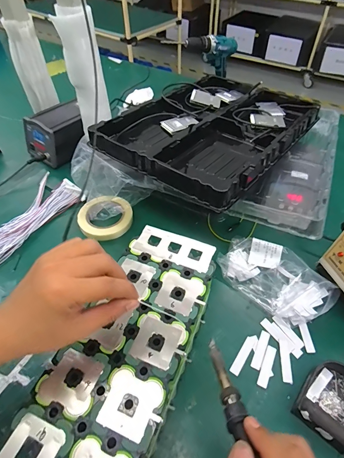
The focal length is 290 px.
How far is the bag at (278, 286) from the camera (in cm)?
55.4
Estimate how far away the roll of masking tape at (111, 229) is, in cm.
65.9
